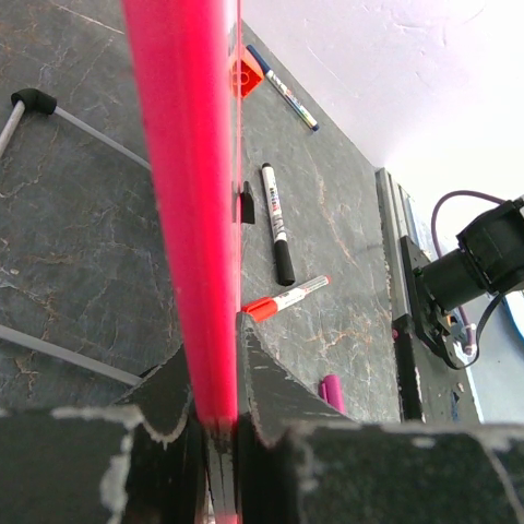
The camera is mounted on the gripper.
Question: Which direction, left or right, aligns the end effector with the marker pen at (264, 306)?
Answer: Right.

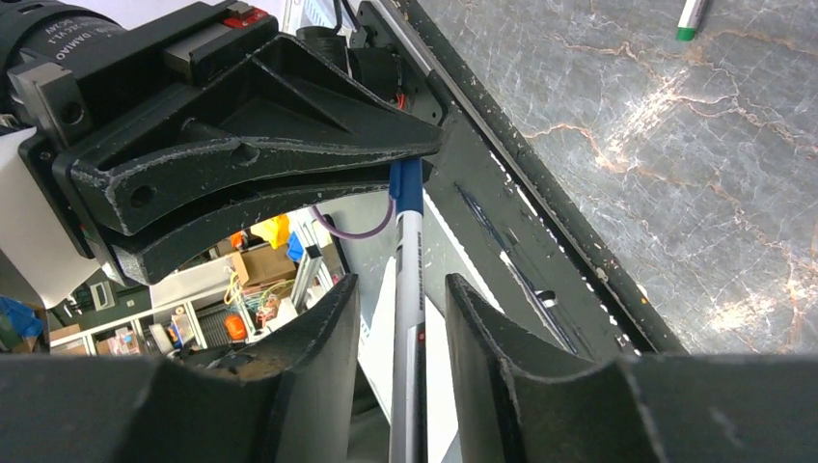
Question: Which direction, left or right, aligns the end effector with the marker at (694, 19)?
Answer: Right.

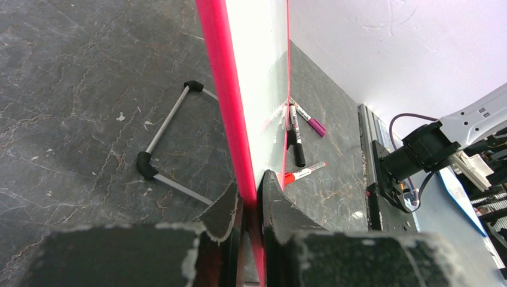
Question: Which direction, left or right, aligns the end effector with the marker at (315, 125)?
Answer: Right.

